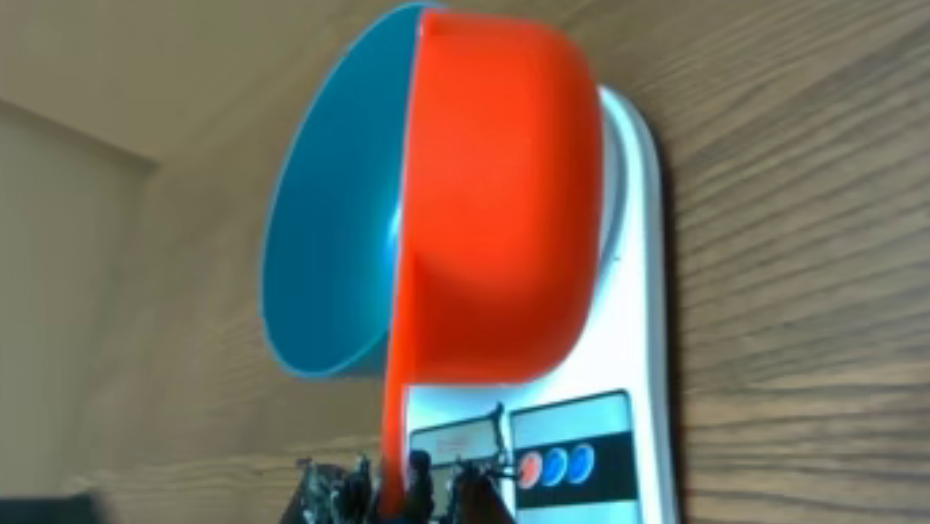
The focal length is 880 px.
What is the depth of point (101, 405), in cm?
93.7
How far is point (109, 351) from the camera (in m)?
0.98
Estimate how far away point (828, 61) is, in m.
0.32
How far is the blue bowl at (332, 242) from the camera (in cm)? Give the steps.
Actual span ≈ 15.9 cm
Edges: (315, 374), (358, 38)
Span in pixels = √((358 − 315)² + (374 − 38)²) = 339 px
Distance = focal length × actual span / span in pixels = 880 × 15.9 / 339 = 41.3 cm
